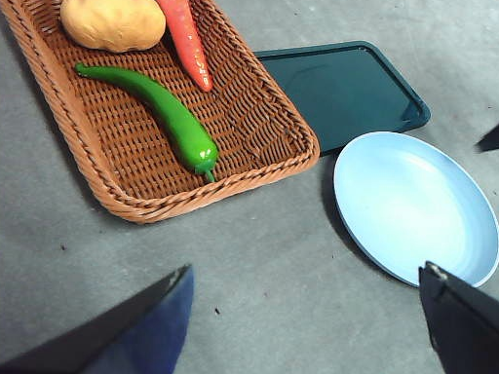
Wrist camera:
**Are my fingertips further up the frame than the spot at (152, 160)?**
no

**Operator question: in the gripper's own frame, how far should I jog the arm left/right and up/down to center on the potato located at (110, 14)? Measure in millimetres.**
left: 179 millimetres / up: 79 millimetres

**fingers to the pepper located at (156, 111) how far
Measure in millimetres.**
about 314 millimetres

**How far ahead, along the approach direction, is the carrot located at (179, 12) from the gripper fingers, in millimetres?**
about 364 millimetres

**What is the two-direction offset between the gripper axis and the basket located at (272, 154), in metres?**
left: 0.035 metres / down: 0.047 metres

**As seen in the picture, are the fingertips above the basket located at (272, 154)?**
no

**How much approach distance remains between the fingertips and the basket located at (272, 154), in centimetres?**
about 29.7 centimetres

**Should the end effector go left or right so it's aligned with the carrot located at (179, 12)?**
left

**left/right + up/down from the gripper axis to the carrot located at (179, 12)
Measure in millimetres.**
left: 129 millimetres / up: 82 millimetres

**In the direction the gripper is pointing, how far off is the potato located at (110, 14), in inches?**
about 12.5 inches

